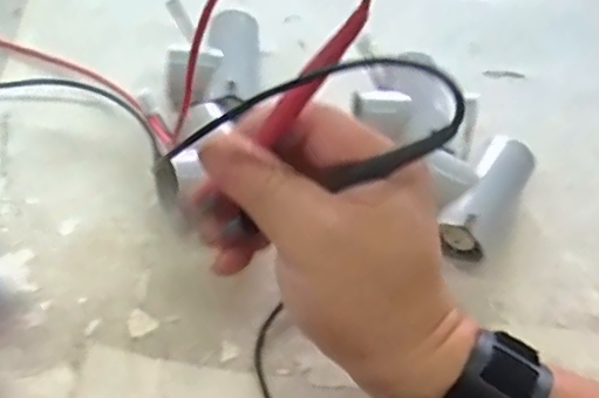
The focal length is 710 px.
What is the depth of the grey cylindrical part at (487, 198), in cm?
39.7
